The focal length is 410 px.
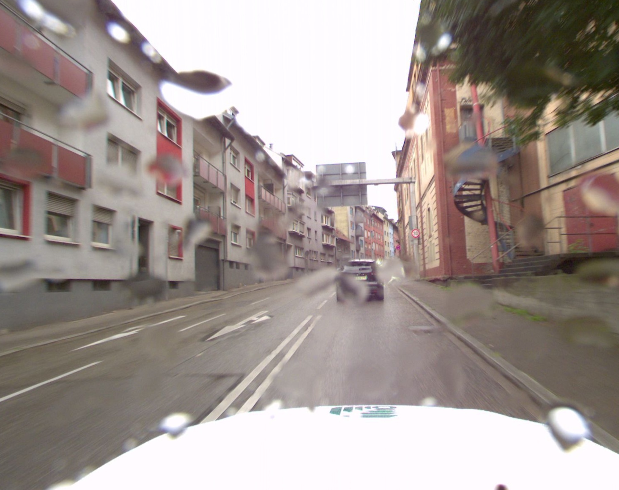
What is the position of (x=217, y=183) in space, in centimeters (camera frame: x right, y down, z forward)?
(-537, -366, 2557)

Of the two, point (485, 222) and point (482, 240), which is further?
point (482, 240)

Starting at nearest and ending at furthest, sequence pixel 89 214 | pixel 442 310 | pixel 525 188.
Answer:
pixel 442 310
pixel 89 214
pixel 525 188

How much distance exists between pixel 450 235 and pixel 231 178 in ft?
53.3

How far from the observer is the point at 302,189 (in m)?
50.5

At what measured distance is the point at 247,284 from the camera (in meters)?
32.0

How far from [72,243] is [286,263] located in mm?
30140

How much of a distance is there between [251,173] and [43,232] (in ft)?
76.1

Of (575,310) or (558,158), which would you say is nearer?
(575,310)

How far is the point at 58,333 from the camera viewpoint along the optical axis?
456 inches

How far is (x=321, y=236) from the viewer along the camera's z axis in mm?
59686

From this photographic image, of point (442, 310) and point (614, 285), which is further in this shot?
point (442, 310)

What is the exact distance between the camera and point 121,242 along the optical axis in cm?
1616

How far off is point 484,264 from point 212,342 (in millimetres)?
14547

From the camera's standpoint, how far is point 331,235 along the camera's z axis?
6470 centimetres

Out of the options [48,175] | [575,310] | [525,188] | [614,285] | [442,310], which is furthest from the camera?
[525,188]

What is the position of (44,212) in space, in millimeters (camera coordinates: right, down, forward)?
(-7396, -907, 12641)

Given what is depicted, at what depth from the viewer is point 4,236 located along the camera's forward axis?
11321 mm

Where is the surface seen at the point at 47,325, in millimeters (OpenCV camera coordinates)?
(-7320, 2276, 12629)

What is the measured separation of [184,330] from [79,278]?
17.3ft

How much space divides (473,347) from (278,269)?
35360 mm

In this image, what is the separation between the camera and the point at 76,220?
1406 cm

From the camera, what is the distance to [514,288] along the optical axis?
966 cm
